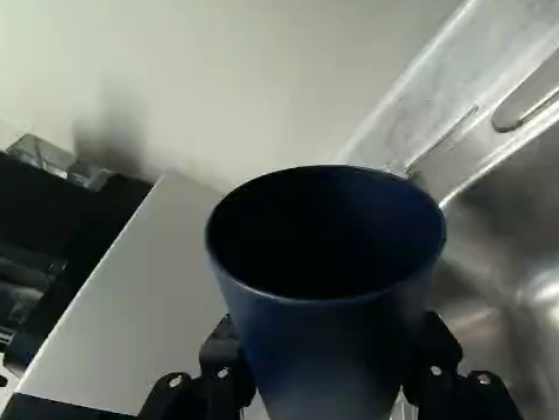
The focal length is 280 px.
range to pixel (320, 33) (centimetres): 39
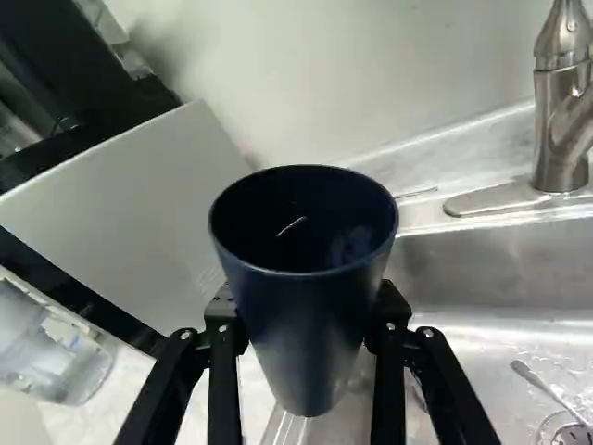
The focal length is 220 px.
range to pixel (301, 16) (centimetres): 34
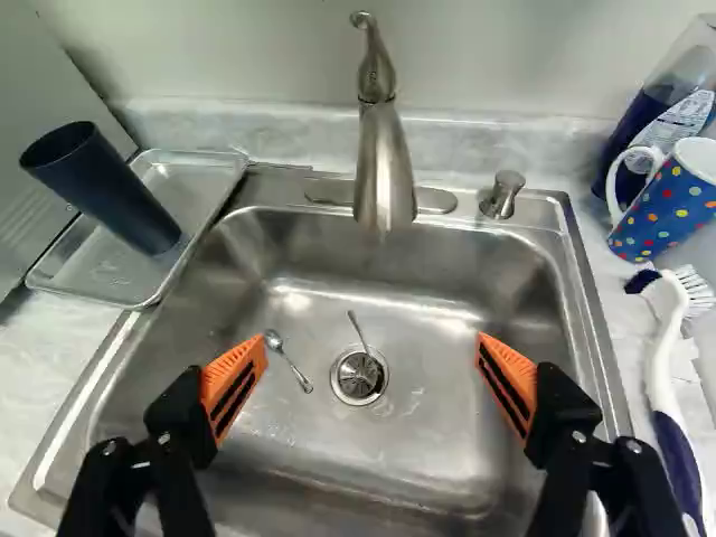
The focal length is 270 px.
range to the brush at (660, 371) (centimetres): 27
